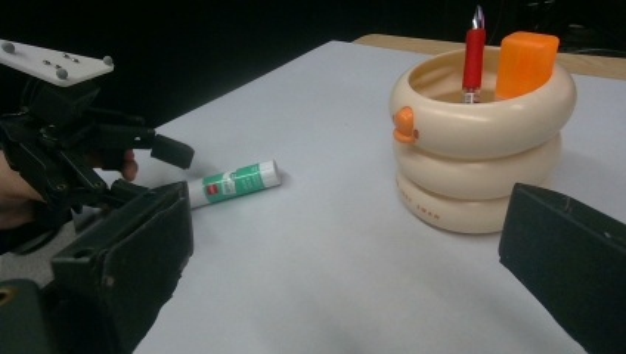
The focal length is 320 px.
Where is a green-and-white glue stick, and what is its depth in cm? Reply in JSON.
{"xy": [232, 182], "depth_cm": 30.1}
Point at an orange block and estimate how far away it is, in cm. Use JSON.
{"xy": [526, 62], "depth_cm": 17.1}
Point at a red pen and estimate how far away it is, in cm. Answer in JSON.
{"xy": [473, 50], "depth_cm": 21.1}
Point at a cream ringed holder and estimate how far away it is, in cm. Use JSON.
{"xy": [480, 148], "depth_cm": 17.2}
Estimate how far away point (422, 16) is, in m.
1.435
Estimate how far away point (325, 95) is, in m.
0.445
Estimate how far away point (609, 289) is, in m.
0.061
